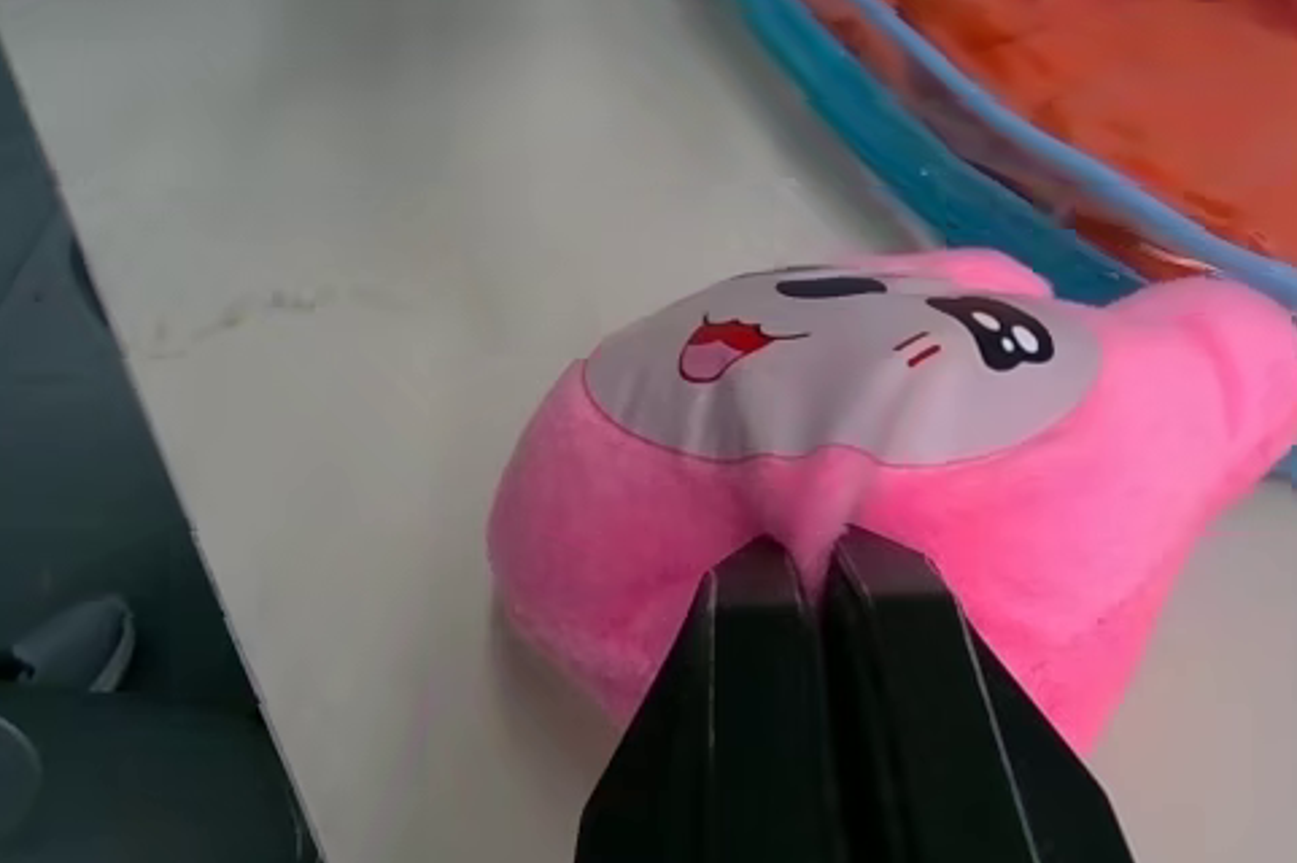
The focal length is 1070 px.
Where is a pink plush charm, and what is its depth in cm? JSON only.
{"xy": [1047, 446], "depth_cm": 11.1}
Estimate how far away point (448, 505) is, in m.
0.183
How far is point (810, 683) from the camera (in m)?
0.068
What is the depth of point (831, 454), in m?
0.100
